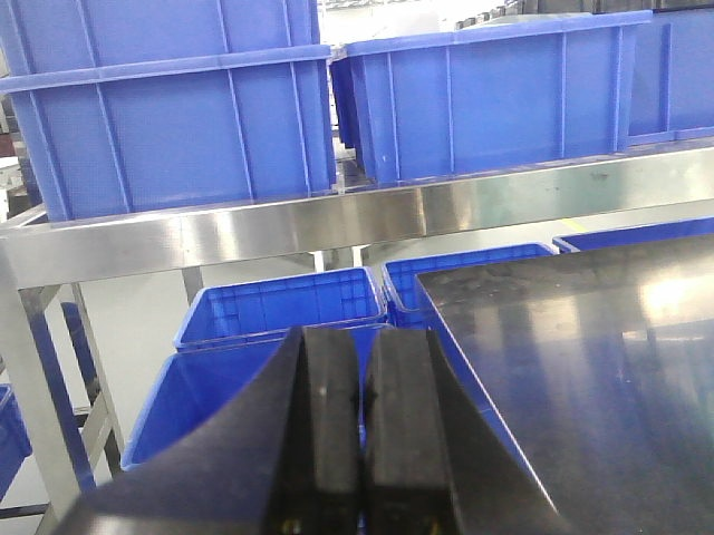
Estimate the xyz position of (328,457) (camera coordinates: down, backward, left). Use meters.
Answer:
(0.034, -0.086, 0.002)

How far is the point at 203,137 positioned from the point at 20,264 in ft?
0.75

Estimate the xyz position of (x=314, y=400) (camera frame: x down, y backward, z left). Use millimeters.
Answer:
(28, -98, 5)

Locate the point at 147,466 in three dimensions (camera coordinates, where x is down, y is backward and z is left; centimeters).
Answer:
(2.8, -6.9, 2.5)

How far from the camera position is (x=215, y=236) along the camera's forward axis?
23.25 inches

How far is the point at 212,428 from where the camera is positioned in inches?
3.17

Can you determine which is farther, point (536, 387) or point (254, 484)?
point (536, 387)

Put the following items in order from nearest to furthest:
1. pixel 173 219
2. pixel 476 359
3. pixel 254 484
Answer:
pixel 254 484, pixel 476 359, pixel 173 219

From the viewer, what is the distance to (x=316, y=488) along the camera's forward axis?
0.08m

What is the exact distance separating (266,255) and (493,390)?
0.30 metres

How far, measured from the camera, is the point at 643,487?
29.5cm

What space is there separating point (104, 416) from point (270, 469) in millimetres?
1459

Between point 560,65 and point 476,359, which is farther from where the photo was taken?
point 560,65

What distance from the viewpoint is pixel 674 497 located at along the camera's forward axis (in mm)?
286

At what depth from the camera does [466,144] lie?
0.65m

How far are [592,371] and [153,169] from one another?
474 millimetres

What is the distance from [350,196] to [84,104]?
0.29 m

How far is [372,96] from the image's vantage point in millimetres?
621

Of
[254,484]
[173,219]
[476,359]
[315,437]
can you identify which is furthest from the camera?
[173,219]

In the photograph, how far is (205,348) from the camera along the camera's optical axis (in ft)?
3.40

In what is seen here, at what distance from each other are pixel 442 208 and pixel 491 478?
1.765ft

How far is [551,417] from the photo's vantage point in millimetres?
360
